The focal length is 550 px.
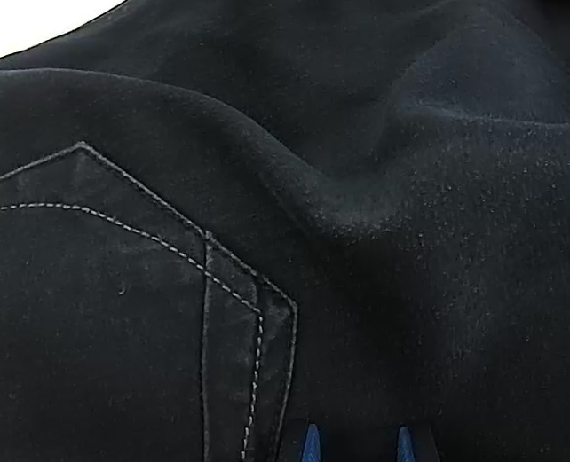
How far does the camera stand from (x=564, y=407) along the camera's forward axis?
0.104 meters

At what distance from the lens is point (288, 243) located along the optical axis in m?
0.130

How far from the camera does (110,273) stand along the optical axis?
13.1 cm

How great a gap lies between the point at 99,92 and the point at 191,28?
0.123 feet

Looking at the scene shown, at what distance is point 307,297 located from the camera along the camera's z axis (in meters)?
0.126

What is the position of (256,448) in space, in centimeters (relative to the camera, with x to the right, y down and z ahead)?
(-0.7, 4.9, 12.0)

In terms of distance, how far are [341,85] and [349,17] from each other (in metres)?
0.030

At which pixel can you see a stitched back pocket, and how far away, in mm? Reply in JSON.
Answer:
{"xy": [16, 333], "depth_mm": 127}

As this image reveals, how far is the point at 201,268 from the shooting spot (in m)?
0.130

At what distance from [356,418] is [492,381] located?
0.032 meters

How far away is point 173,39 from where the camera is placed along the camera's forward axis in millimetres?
165

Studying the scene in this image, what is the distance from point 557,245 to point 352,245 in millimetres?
45

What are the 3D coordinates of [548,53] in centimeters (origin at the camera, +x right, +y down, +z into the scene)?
(8.0, -5.9, 15.4)

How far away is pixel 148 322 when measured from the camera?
0.417 ft

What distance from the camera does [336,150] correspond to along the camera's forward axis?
14.1 cm
